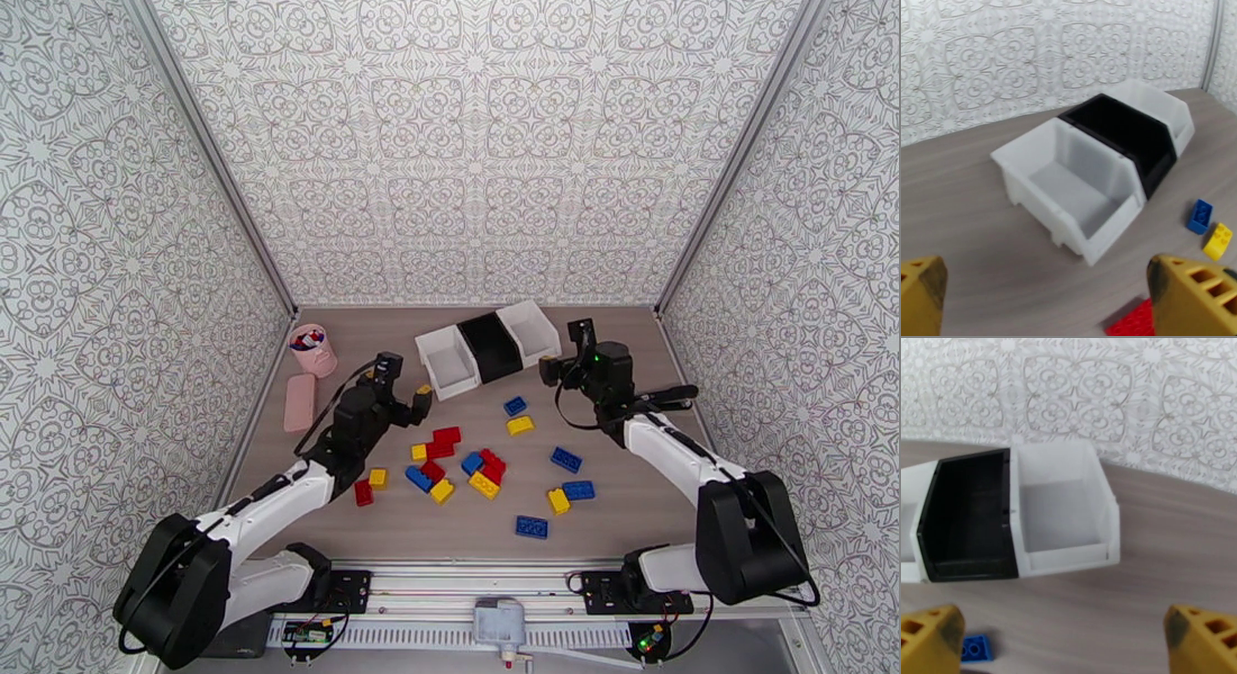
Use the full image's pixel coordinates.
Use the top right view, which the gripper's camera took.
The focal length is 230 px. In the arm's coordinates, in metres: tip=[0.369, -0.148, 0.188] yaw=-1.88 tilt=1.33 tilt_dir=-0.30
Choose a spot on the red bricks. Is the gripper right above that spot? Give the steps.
Red bricks: pixel (1136, 320)
Where the gripper would land: (1048, 323)
Offset right in the image ≈ 0.096 m
Offset up in the image ≈ -0.012 m
Image right, in the arm's axes = (cos(yaw), sin(yaw)) = (cos(-1.88), sin(-1.88)) = (-0.304, -0.953)
Image up, in the arm's axes = (-sin(yaw), cos(yaw)) = (0.953, -0.304)
Move = offset right × image right + offset up × image up = 0.096 × (-0.304, -0.953) + (-0.012) × (0.953, -0.304) = (-0.041, -0.088) m
Goal = tip + move = (0.369, -0.148) + (-0.041, -0.088) = (0.328, -0.236) m
Length of the move = √((-0.041)² + (-0.088)²) = 0.097 m
Lined up (within 0.02 m)? 0.097 ≥ 0.02, so no
